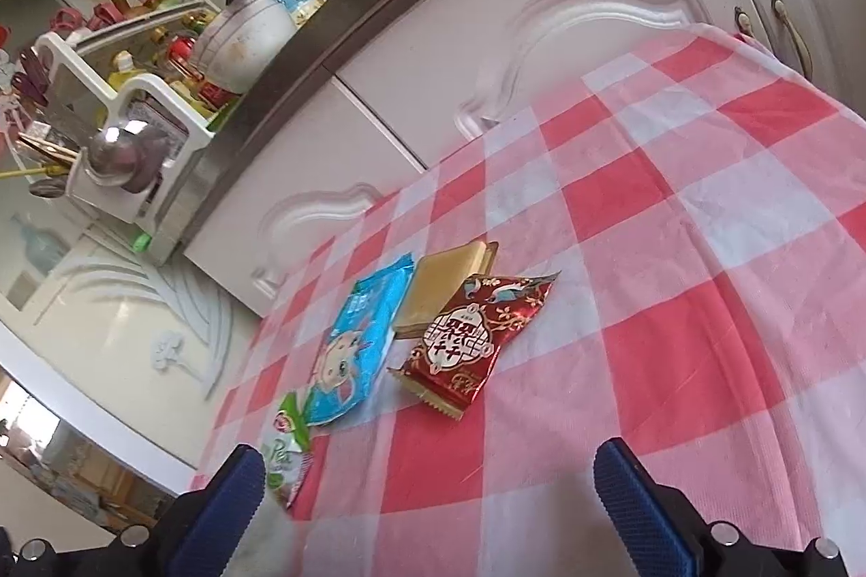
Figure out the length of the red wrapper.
71 millimetres

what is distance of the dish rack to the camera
386 millimetres

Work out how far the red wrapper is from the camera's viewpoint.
178 millimetres

